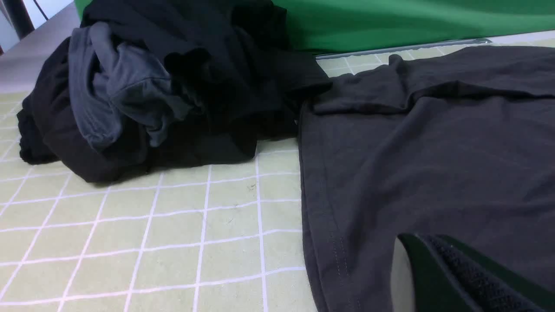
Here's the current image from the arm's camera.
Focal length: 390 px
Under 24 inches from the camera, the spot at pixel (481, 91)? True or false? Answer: true
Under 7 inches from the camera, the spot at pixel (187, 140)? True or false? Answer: false
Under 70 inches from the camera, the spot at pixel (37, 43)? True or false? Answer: true
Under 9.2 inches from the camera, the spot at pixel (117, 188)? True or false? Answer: false
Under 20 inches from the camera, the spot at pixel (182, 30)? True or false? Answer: true
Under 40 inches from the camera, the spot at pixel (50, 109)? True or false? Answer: true
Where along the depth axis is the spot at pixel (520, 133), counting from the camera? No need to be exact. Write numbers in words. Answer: fifteen inches
